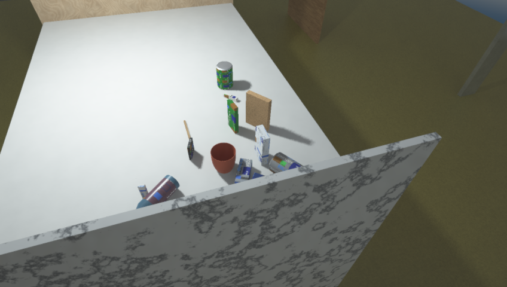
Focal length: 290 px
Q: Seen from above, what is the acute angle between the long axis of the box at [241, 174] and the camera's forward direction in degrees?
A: 7 degrees
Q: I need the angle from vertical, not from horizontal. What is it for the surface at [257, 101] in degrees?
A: 1 degree
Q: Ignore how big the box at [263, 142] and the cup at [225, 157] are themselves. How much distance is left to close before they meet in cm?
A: 8.5 centimetres
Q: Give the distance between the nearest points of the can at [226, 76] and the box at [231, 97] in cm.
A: 3.7 centimetres
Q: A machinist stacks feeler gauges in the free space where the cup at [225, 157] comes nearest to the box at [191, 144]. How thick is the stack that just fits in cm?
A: 8.0 centimetres
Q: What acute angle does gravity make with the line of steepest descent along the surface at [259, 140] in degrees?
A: 0 degrees
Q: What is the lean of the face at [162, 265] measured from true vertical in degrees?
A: 0 degrees
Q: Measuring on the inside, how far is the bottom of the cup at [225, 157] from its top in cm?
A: 7.9 centimetres
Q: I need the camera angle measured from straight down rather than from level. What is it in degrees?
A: 44 degrees
